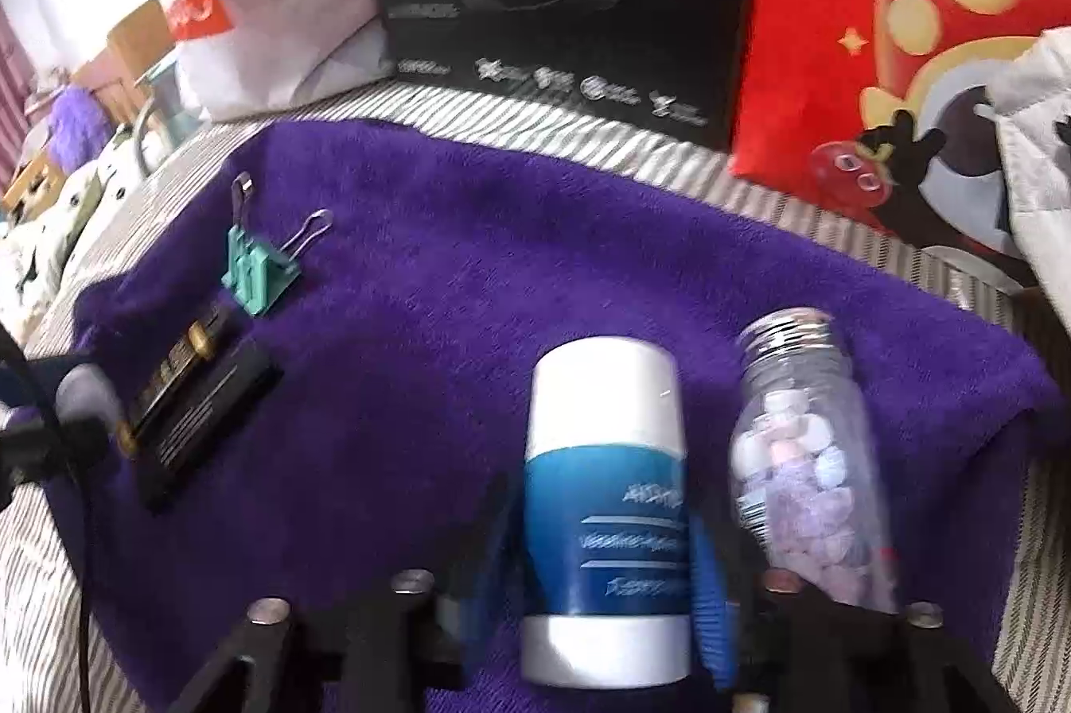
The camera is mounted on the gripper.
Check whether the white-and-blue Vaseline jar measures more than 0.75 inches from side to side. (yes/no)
Yes.
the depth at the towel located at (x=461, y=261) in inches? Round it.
7 inches.
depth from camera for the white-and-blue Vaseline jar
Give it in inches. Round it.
4 inches.
